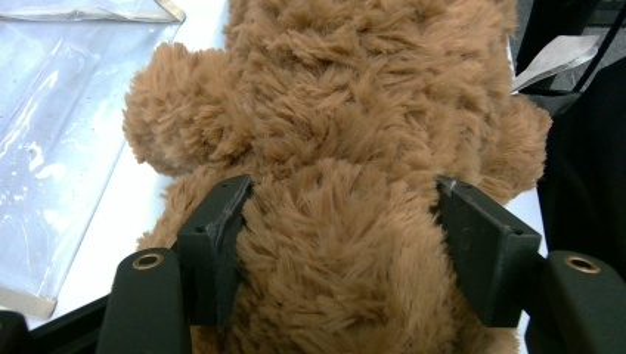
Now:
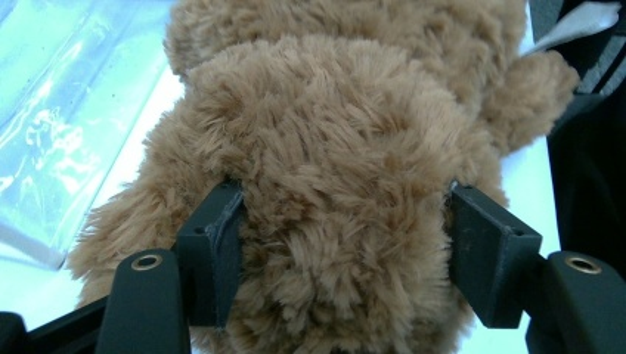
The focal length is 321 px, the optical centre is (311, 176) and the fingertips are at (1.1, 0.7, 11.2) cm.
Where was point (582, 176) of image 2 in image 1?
[562, 179]
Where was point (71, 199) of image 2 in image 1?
[58, 240]
